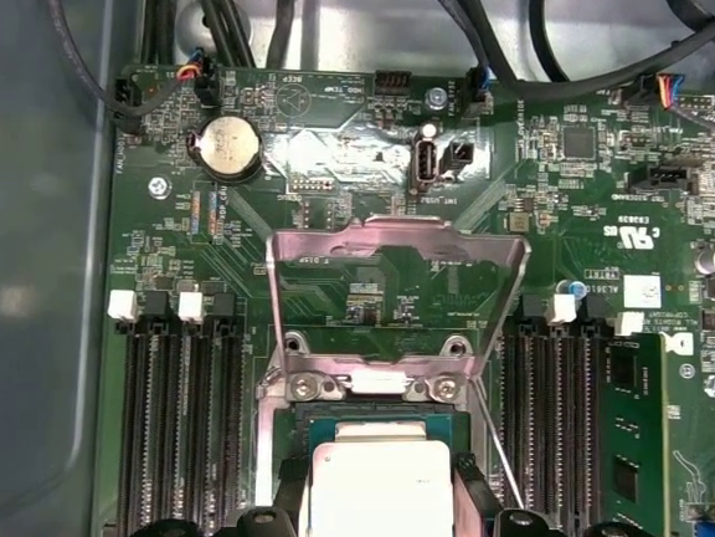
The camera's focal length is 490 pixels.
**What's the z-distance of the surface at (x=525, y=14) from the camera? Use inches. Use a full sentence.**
As far as I can tell, the surface at (x=525, y=14) is 7.7 in from the camera.

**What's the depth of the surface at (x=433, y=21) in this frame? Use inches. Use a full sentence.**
The range from the camera to the surface at (x=433, y=21) is 7.6 in.

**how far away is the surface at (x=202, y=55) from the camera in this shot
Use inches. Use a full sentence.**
Along the camera's viewing axis, the surface at (x=202, y=55) is 6.1 in out.

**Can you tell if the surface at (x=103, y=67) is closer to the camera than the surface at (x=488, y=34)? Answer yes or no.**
no

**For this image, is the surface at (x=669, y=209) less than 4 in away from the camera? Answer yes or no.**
no

